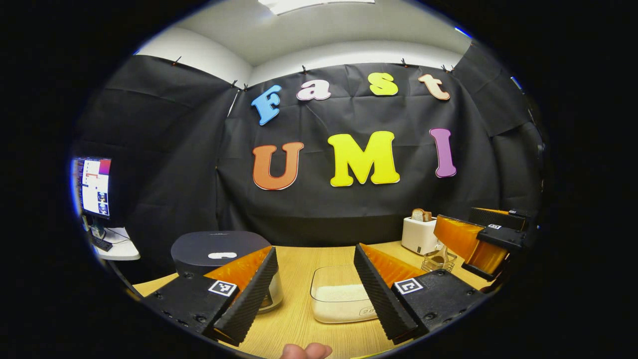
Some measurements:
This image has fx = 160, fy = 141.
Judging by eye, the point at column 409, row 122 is 65.2 centimeters from the camera.
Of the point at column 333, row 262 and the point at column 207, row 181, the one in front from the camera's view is the point at column 333, row 262.
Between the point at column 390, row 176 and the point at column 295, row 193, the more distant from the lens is the point at column 295, row 193.
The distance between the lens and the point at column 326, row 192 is 73.6 centimeters.
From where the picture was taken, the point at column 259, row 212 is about 78.6 centimeters away.
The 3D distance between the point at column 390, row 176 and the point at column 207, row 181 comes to 102.9 centimeters.
